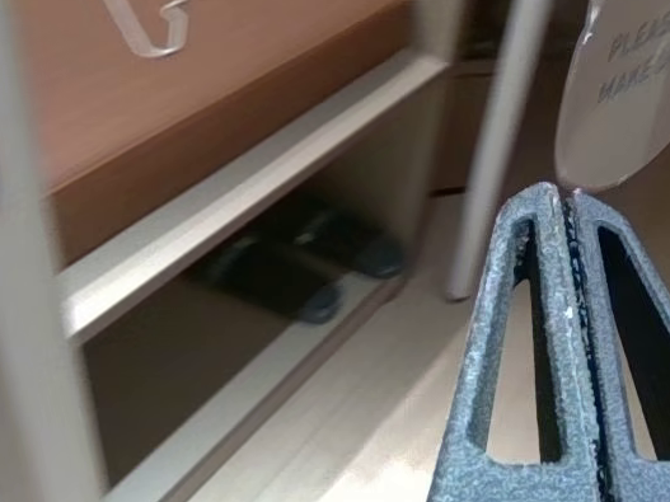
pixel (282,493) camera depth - 107.0 centimeters
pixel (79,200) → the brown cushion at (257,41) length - 26.1 centimeters
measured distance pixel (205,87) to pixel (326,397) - 53.8 centimeters
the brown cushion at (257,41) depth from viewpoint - 85.5 centimeters
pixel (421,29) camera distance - 103.6 centimeters
